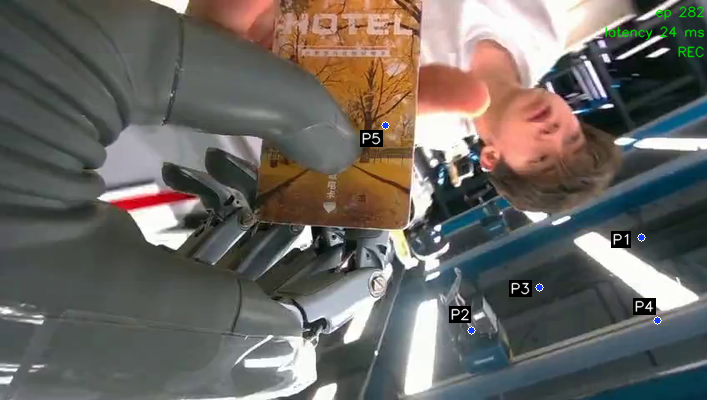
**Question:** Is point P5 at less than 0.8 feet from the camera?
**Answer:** yes

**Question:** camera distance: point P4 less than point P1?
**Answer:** yes

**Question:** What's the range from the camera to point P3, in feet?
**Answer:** roughly 10.6 feet

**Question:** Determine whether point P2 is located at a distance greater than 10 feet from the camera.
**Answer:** no

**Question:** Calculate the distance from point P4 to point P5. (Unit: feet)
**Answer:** roughly 8.1 feet

